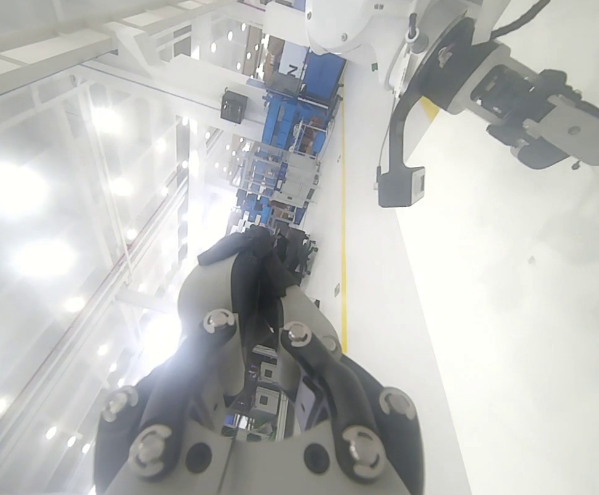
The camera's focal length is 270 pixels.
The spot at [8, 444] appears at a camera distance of 25 feet.
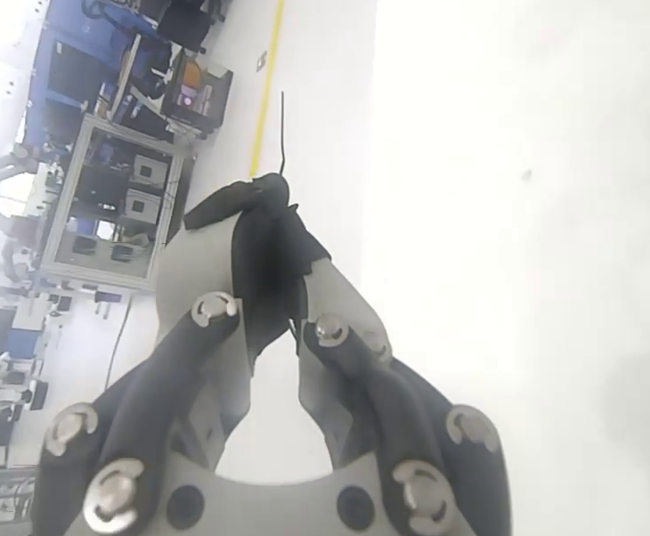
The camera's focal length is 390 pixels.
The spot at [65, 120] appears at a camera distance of 10 feet.
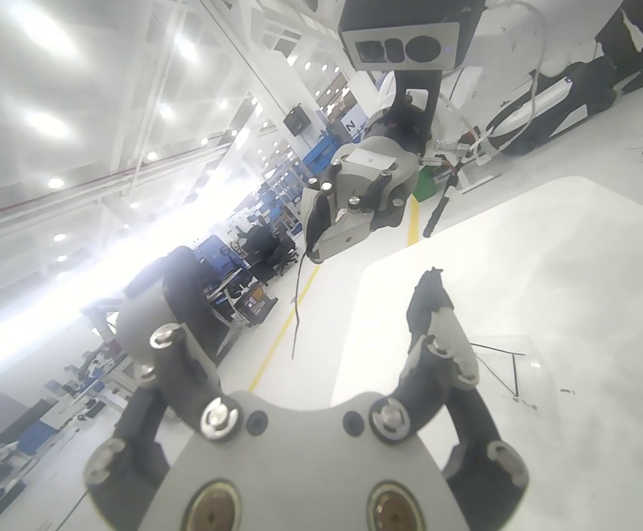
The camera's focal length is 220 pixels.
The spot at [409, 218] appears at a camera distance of 8 feet.
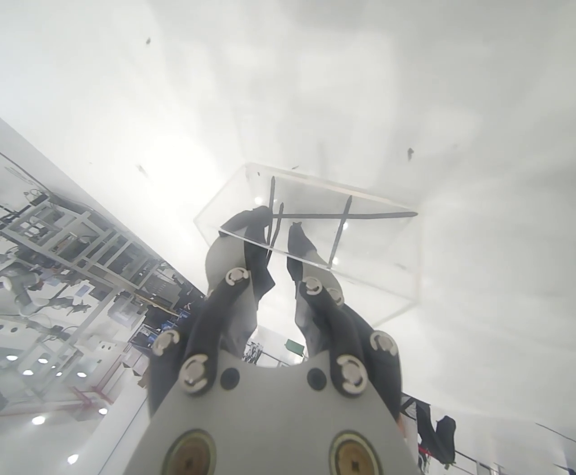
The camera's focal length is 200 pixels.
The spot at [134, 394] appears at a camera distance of 16 feet.
